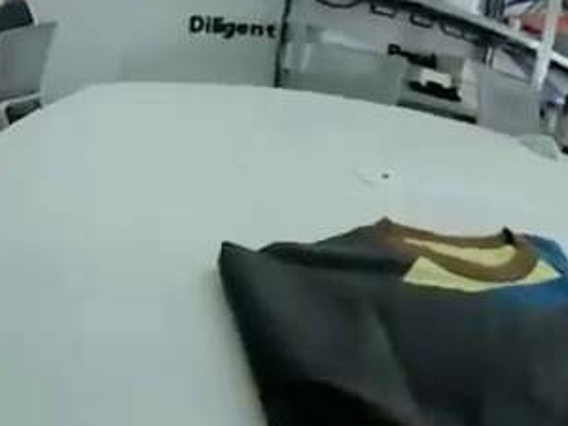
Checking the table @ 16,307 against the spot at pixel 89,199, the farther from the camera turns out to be the spot at pixel 89,199.
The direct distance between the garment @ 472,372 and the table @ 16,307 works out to 21.9 cm.
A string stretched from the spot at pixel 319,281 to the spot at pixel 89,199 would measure 18.5 cm.
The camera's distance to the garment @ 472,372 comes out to 15.3 cm.
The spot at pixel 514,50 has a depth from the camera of 259.7 cm.
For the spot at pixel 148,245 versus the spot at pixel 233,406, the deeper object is the spot at pixel 148,245.
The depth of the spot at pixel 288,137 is 49.8 cm.
